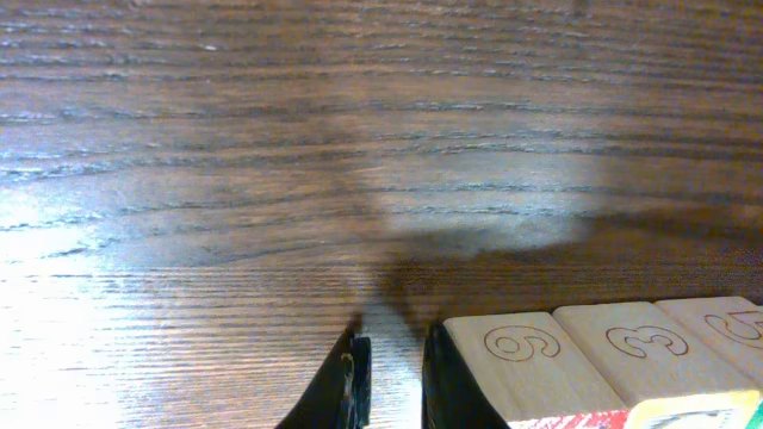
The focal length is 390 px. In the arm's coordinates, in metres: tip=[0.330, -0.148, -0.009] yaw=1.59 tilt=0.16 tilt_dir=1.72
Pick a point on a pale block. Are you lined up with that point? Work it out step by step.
Pale block: pixel (539, 380)
Where the gripper would land: (376, 342)
Error right in the image ≈ 0.032 m
Error up in the image ≈ 0.004 m
Image right, in the arm's axes = (cos(yaw), sin(yaw)) = (cos(1.59), sin(1.59)) = (-0.019, 1.000)
Image up, in the arm's axes = (-sin(yaw), cos(yaw)) = (-1.000, -0.019)
Move = error right × image right + error up × image up = 0.032 × (-0.019, 1.000) + 0.004 × (-1.000, -0.019) = (-0.005, 0.032) m
Target = tip + move = (0.330, -0.148) + (-0.005, 0.032) = (0.325, -0.116) m
Distance to move = √((-0.005)² + 0.032²) = 0.032 m
Lined up (within 0.02 m)? 0.032 ≥ 0.02, so no
